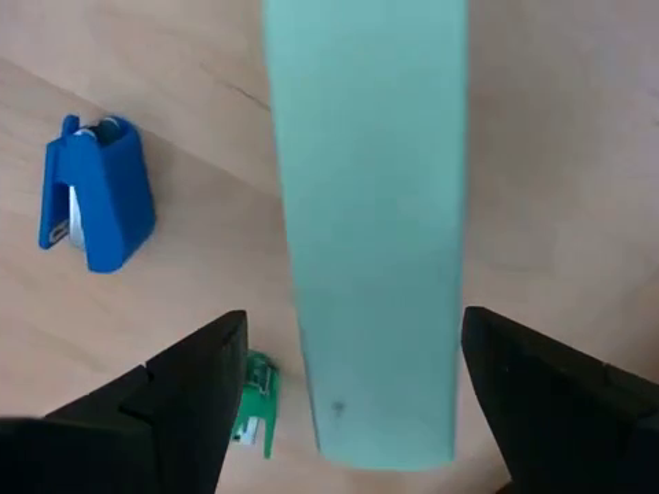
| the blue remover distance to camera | 4.2 in |
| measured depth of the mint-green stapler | 2.6 in |
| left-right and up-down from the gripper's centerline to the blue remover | Left: 2.5 in and up: 1.1 in |
